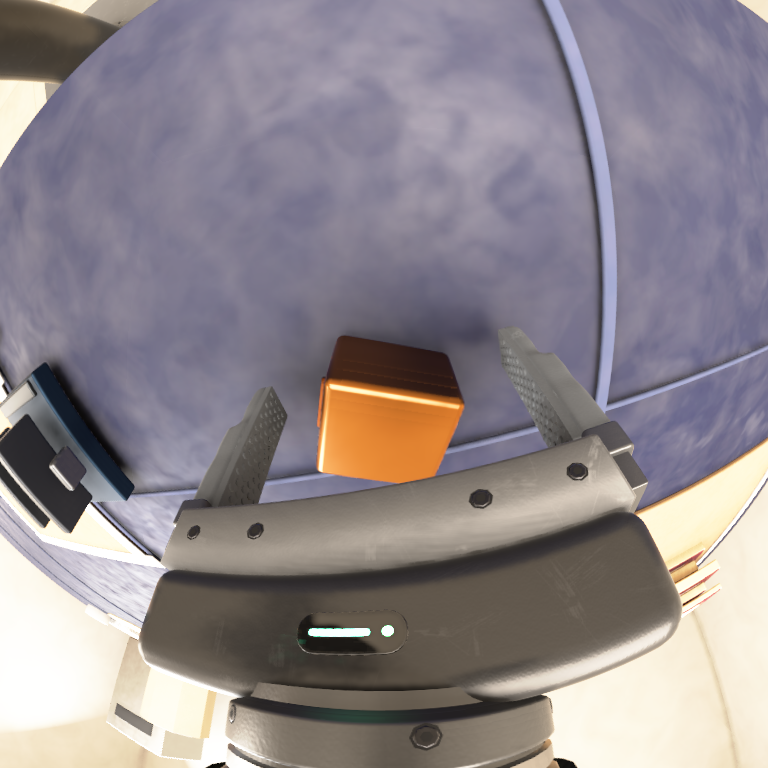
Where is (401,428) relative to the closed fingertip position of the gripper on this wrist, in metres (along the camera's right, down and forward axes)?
(0.007, 0.023, -0.016)

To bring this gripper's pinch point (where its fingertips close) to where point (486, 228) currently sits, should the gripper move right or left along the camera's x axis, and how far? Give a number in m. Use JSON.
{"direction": "right", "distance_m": 0.048}

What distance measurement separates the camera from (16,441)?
0.130 meters

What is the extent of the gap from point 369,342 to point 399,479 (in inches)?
2.74

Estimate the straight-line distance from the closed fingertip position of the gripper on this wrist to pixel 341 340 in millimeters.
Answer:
28

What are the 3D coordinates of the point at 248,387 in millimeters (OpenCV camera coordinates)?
(-81, 2, 185)

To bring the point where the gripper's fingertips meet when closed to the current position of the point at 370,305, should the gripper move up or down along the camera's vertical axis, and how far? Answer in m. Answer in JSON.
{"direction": "up", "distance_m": 0.035}

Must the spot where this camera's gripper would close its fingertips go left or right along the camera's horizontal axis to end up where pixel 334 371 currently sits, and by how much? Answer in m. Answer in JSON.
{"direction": "left", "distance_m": 0.021}

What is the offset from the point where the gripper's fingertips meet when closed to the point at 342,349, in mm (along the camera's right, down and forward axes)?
(-20, -12, -4)

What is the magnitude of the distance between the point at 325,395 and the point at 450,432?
0.184ft

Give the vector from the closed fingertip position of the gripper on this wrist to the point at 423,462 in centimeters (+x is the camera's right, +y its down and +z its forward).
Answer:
(1.8, 4.1, -0.4)

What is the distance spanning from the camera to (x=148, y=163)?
4.37 inches

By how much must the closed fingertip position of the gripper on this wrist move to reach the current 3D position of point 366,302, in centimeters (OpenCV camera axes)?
(-0.9, -3.6, 0.4)

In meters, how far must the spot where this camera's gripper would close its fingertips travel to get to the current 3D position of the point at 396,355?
0.011

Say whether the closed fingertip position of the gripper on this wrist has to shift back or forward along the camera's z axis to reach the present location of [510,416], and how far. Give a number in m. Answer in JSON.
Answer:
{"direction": "forward", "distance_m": 0.042}

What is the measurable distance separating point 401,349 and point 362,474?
2.54 inches

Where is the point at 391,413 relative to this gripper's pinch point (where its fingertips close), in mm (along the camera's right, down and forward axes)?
(3, 16, -20)

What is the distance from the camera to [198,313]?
15.9 centimetres

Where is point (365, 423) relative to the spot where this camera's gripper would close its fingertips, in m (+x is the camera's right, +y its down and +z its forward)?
(-0.008, 0.021, -0.017)

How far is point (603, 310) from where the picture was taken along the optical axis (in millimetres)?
152
